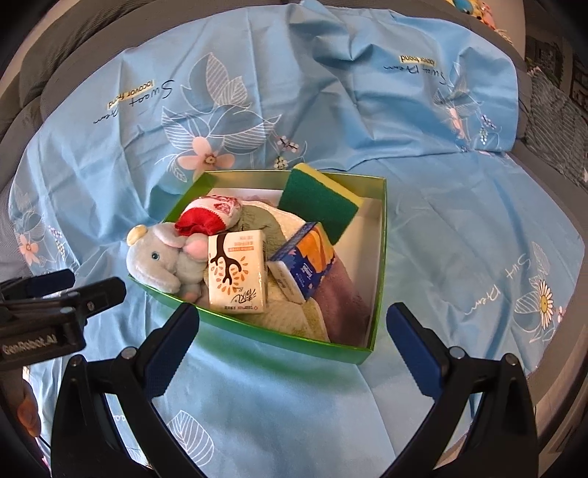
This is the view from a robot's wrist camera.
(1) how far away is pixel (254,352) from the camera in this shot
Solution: 21 centimetres.
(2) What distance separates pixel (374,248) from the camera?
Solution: 27 centimetres.
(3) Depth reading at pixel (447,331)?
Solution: 20 centimetres.
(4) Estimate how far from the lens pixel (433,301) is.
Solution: 23 centimetres.
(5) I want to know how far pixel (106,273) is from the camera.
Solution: 32 centimetres.
